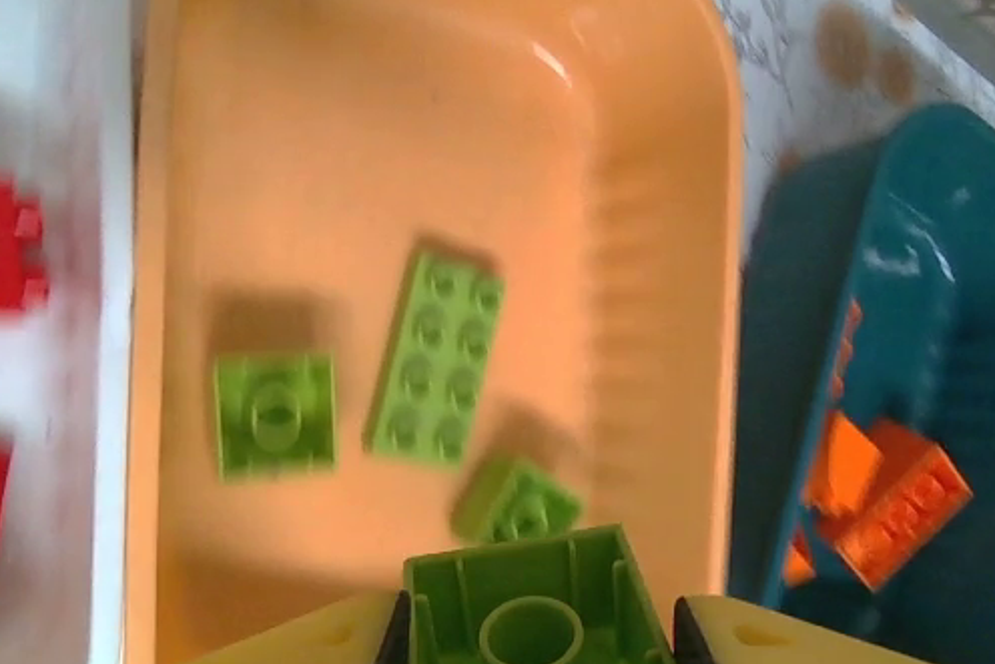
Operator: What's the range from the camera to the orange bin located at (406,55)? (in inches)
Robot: About 10 inches from the camera.
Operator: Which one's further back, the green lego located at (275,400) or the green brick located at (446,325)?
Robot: That's the green brick.
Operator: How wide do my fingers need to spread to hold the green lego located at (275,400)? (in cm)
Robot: The green lego located at (275,400): about 3 centimeters.
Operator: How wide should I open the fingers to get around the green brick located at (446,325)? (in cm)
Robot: Probably around 3 centimeters.
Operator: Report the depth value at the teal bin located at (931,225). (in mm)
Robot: 376 millimeters, roughly.
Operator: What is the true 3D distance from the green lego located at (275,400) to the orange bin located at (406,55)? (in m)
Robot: About 0.12 meters apart.
